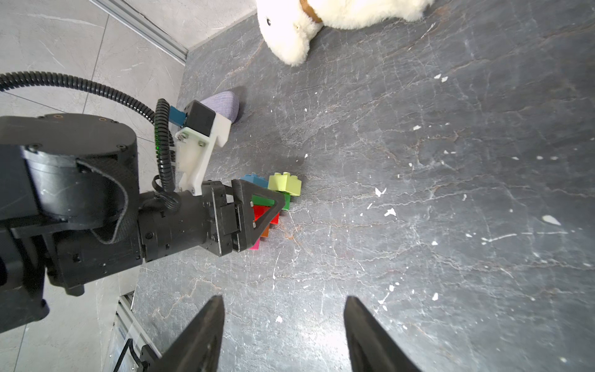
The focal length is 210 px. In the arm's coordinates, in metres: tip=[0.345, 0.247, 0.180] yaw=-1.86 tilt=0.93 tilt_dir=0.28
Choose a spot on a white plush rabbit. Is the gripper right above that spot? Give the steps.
White plush rabbit: pixel (292, 21)
Where the gripper would land: (377, 273)
Offset right in the picture ≈ -0.059 m
Offset up in the picture ≈ 0.302 m
Picture right, in the arm's axes = (cos(yaw), sin(yaw)) = (cos(-1.86), sin(-1.86)) = (-0.285, -0.958)
Picture up, in the arm's axes = (-sin(yaw), cos(yaw)) = (0.958, -0.285)
Move = offset right × picture right + offset up × picture up = -0.059 × (-0.285, -0.958) + 0.302 × (0.958, -0.285) = (0.306, -0.030) m
Target = tip + move = (0.345, 0.247) + (0.306, -0.030) = (0.651, 0.217) m
Length of the move = √(0.306² + (-0.030)²) = 0.307 m
Lined up (within 0.02 m)? 0.307 ≥ 0.02, so no
